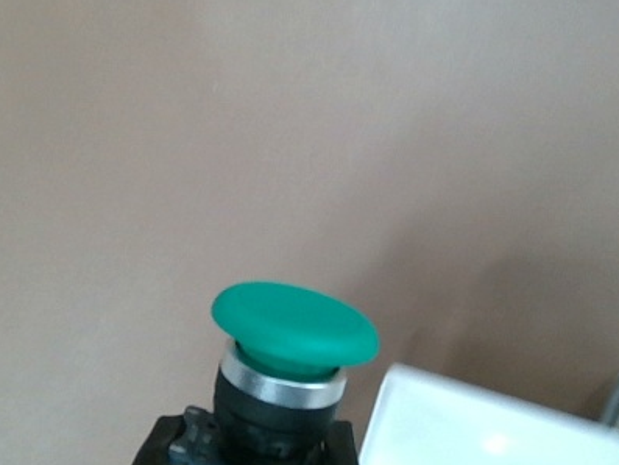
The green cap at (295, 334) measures 38 millimetres across.
